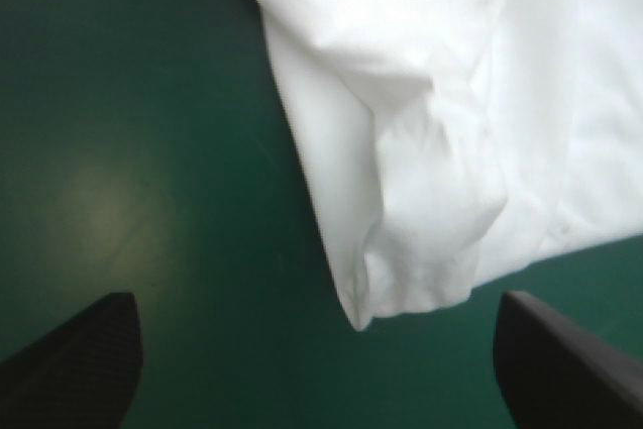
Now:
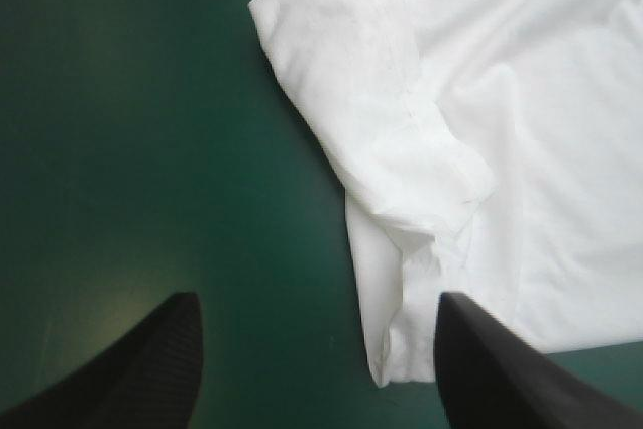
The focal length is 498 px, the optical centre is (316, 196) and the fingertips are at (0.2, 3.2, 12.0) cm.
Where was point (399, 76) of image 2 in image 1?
out of view
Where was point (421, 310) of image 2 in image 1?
[416, 224]
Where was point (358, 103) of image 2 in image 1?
out of view
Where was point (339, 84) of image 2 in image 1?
out of view
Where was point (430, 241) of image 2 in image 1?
[425, 91]
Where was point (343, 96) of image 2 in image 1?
out of view
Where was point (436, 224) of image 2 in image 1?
[433, 55]
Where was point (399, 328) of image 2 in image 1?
[381, 252]
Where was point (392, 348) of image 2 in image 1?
[372, 283]
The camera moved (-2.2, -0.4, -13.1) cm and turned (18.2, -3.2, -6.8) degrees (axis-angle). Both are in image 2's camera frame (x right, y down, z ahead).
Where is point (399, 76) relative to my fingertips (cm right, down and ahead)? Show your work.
Match in image 1: out of view, so can't triangulate
Estimated depth ≈ 33.0 cm
Right of the camera = (x − centre x) × depth / focal length = (399 − 316) × 33.0 / 498 = 5.5 cm
Down from the camera = (y − centre y) × depth / focal length = (76 − 196) × 33.0 / 498 = -8.0 cm
From the fingertips = (right, down, depth) − fingertips = (5.5, -8.0, 33.0) − (0.2, 3.2, 12.0) = (5.3, -11.2, 21.0) cm
Between the fingers? no
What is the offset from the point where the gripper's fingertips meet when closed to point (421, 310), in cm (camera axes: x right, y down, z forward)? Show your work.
Match in image 1: (416, 224)
Lens distortion: small
With the camera's turn undone = (416, 224) rotated by (-18.2, 3.2, 6.8) degrees = (440, 408)
Shift in y = 408 − 310 = 98 px
Pixels from centre = 408 − 196 = 212 px
Depth = (focal length × move down − pixels from centre × move ahead) / shift = (498 × (-0.4) − 212 × (-13.1)) / 98 = (-199.2 − (-2777.2)) / 98 = 2578 / 98 = 26.3 cm
Right of the camera = (x − centre x) × depth / focal length = (421 − 316) × 26.3 / 498 = 5.5 cm
Down from the camera = (y − centre y) × depth / focal length = (310 − 196) × 26.3 / 498 = 6.0 cm
From the fingertips = (right, down, depth) − fingertips = (5.5, 6.0, 26.3) − (0.2, 3.2, 12.0) = (5.3, 2.8, 14.3) cm
Between the fingers? no
